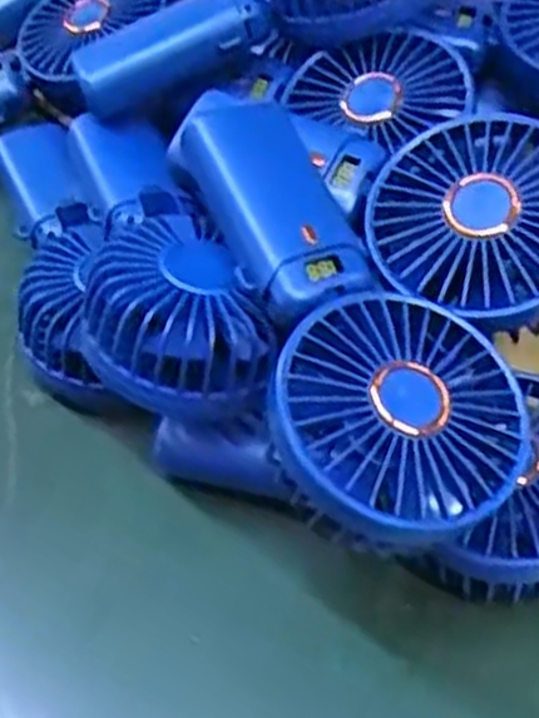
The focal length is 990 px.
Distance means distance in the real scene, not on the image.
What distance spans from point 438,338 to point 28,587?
187 millimetres

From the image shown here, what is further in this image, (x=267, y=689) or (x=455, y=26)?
(x=455, y=26)

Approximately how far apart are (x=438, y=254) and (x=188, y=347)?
9.9cm

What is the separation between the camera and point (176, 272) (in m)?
0.38

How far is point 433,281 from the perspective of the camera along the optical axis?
364mm

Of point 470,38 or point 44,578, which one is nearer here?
point 44,578

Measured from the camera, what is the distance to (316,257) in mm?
356

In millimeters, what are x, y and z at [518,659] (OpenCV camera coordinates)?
(93, 113, 373)

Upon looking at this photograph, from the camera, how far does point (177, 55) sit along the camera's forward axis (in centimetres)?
45.2

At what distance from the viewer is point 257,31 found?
46.1 cm

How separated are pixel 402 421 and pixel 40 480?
6.99 inches

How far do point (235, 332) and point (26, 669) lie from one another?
0.15 meters

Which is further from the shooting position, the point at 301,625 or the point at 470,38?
the point at 470,38

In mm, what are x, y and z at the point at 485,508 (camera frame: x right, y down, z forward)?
(69, 48, 318)

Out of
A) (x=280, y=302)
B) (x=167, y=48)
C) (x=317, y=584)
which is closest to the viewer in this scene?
(x=280, y=302)

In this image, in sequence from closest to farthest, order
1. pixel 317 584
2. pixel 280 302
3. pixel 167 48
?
pixel 280 302
pixel 317 584
pixel 167 48

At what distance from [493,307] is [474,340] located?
0.63 inches

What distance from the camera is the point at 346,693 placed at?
361 mm

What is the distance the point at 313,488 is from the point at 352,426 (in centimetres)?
2.4

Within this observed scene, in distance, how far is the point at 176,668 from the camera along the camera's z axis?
1.195 feet

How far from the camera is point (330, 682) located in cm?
36.3

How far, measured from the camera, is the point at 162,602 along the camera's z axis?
38.2 centimetres

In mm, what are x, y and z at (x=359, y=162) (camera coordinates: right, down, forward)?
(36, -80, 404)
